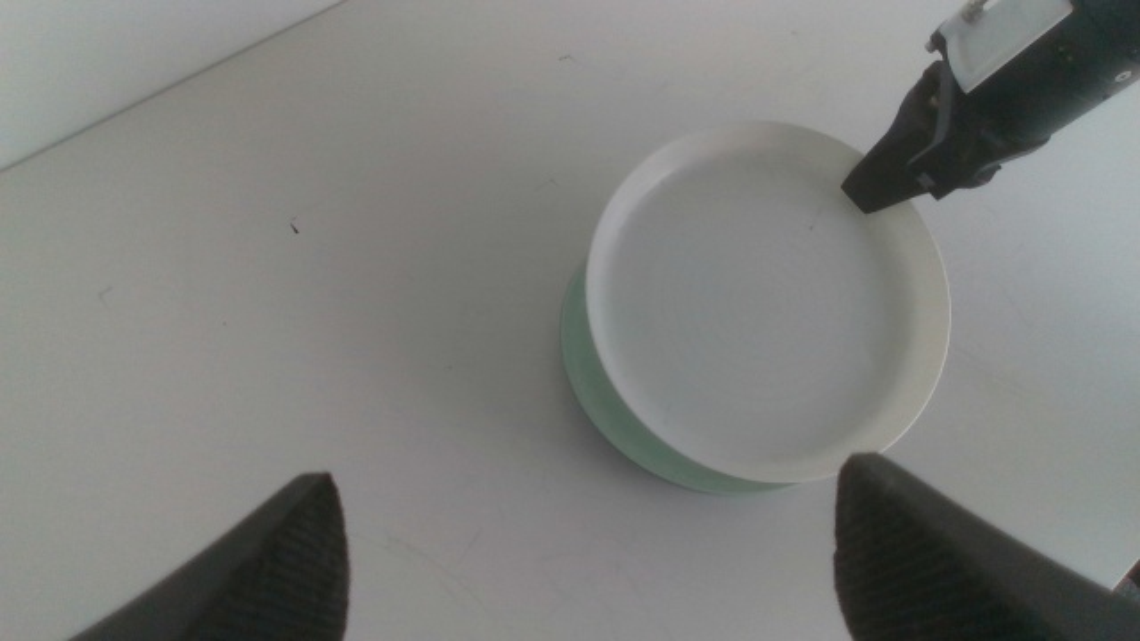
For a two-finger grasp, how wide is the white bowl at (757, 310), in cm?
roughly 17.8 centimeters
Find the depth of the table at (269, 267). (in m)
roughly 0.494 meters
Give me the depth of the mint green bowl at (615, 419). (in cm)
roughly 42.3 centimeters
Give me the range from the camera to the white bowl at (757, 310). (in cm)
roughly 41.5 centimeters
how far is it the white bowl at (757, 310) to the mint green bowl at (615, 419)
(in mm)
roughly 93 millimeters
